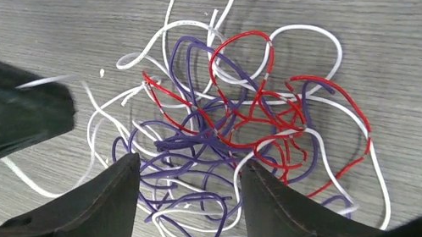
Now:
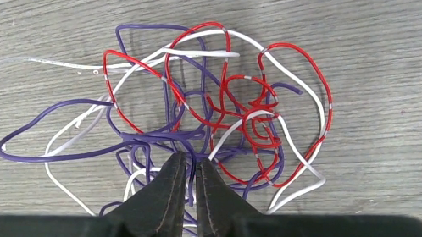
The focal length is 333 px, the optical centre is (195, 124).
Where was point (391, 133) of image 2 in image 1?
out of view
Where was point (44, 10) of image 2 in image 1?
out of view
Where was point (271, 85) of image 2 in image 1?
moved
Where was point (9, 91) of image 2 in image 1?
[123, 17]
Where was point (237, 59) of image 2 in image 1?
moved
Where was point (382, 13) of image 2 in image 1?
out of view
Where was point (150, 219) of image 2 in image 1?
on the gripper
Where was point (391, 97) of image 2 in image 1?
out of view
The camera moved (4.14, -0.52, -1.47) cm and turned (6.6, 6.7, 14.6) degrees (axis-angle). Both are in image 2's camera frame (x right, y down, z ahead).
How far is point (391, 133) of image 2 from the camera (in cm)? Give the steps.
In image 1: out of view, so can't triangulate
Depth ~ 15.9 cm
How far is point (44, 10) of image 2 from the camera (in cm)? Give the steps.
In image 1: out of view, so can't triangulate
Depth ~ 19.5 cm
